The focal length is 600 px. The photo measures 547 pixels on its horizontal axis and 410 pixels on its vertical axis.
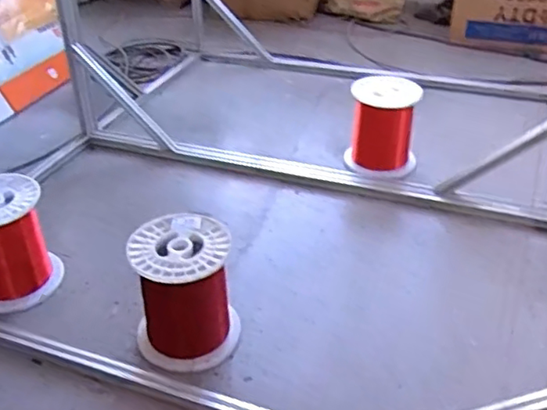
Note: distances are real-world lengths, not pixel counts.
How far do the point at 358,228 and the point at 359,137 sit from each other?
30.0 cm

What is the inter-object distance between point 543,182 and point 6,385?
4.357 feet

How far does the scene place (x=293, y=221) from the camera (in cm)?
159.5

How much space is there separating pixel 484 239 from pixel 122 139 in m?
1.096

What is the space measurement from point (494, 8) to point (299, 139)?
1.198 m

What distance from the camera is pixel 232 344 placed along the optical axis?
1.214 m

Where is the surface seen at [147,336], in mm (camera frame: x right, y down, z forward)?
(-254, 265, 1216)

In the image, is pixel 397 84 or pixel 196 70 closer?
pixel 397 84

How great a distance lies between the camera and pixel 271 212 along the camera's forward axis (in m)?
1.610

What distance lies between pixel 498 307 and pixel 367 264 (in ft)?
1.043

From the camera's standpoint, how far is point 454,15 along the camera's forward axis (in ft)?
8.531

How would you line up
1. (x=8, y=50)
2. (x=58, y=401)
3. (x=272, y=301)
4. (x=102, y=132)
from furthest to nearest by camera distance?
(x=8, y=50) → (x=102, y=132) → (x=272, y=301) → (x=58, y=401)

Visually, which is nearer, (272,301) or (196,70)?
(272,301)

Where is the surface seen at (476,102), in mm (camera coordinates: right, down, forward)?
(820, -413, 2459)

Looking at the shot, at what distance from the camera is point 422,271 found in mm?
1434

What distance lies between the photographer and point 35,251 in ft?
4.290

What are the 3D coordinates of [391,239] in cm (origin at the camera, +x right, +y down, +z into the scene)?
(30.2, 8.7, 156.4)

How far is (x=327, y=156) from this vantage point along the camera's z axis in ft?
6.124

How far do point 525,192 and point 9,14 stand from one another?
180.7 centimetres

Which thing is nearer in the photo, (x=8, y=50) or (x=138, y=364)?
(x=138, y=364)

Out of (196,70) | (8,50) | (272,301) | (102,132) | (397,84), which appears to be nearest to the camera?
(272,301)

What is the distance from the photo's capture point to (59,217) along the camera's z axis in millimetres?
1656

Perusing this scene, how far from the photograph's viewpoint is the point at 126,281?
134.4 cm
